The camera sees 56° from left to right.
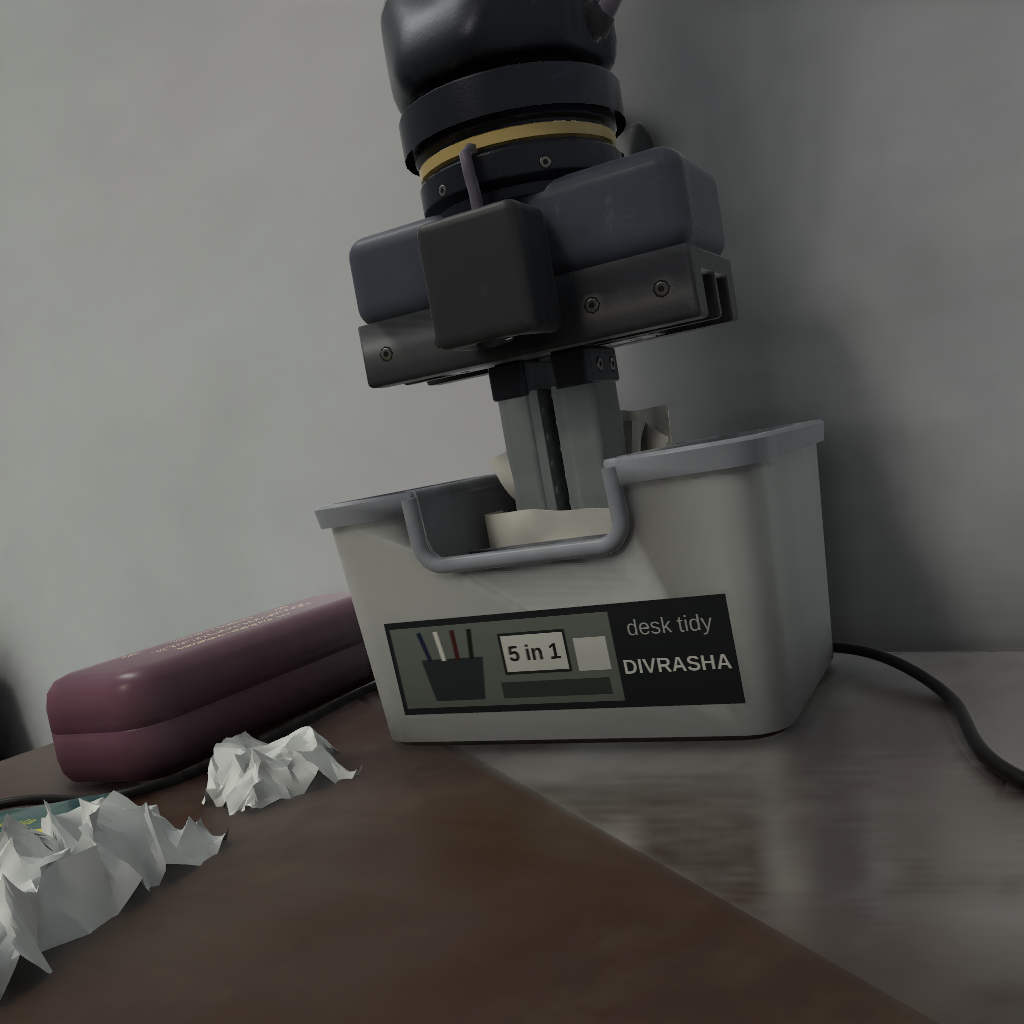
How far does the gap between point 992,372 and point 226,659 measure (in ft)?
0.897

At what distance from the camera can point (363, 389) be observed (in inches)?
18.82

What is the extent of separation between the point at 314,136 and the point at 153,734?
0.304 metres

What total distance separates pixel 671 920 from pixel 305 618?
238 millimetres

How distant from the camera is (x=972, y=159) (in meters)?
0.306

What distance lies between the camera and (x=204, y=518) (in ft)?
1.871

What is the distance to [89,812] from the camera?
0.225 m

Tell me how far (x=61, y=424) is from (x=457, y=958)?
1.902 feet

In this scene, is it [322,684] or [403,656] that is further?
[322,684]

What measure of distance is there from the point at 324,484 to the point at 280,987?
354mm

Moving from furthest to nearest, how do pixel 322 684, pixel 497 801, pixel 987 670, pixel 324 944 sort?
pixel 322 684 → pixel 987 670 → pixel 497 801 → pixel 324 944

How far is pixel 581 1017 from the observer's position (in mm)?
145

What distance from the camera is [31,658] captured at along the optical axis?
0.722 metres

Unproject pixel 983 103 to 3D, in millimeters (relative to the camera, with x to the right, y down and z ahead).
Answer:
(147, -128, 302)

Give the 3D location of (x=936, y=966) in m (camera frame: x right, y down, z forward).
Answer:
(0.063, 0.067, 0.142)

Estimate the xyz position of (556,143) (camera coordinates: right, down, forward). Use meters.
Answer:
(0.013, -0.104, 0.273)

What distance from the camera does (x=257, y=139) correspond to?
0.497 metres

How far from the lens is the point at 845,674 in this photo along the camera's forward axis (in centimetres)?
30.3

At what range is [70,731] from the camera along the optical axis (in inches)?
12.59

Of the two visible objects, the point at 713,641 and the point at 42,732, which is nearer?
the point at 713,641

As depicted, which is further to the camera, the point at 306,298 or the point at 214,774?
the point at 306,298

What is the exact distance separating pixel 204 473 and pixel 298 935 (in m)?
0.414

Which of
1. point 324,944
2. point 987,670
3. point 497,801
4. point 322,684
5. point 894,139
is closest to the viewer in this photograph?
point 324,944
